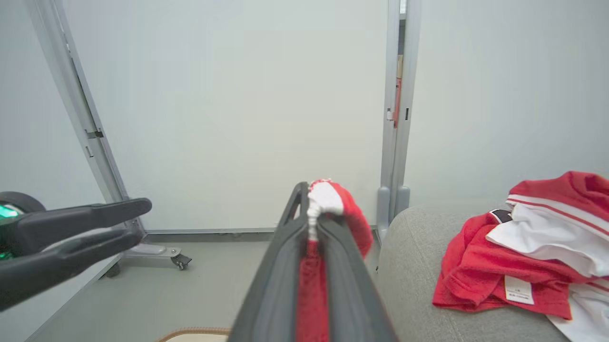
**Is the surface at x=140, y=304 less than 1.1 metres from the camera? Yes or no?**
yes

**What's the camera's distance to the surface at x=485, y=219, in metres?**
It's 0.323 metres away.

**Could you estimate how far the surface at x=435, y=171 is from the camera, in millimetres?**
759 millimetres from the camera.

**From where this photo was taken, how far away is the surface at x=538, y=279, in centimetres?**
23.5 centimetres, roughly.

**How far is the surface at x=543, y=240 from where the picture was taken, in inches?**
About 10.0 inches.

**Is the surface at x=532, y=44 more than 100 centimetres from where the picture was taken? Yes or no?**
no

